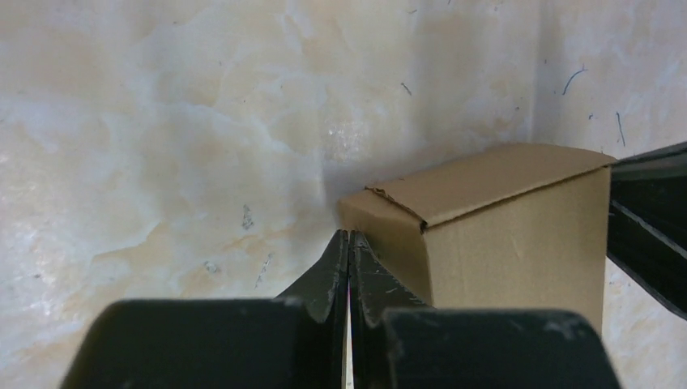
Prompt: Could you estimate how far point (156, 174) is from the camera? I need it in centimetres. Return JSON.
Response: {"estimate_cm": 13.3}

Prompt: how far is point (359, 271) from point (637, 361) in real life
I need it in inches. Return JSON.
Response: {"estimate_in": 12.5}

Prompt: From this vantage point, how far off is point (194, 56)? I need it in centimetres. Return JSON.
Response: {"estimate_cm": 12.8}

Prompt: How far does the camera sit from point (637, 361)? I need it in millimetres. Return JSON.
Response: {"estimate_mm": 281}

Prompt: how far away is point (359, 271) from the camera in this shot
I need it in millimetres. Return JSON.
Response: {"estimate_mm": 97}

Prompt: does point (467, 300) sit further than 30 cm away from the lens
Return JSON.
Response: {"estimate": false}

